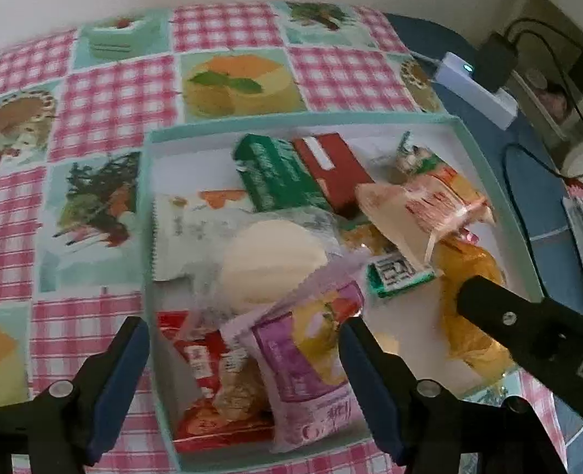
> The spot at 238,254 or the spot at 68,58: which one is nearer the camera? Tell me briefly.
That's the spot at 238,254.
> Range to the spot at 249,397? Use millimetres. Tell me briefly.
Maybe 149 mm.
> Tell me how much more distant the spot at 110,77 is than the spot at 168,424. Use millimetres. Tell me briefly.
by 124 mm
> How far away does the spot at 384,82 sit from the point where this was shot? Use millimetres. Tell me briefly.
It's about 332 mm away.
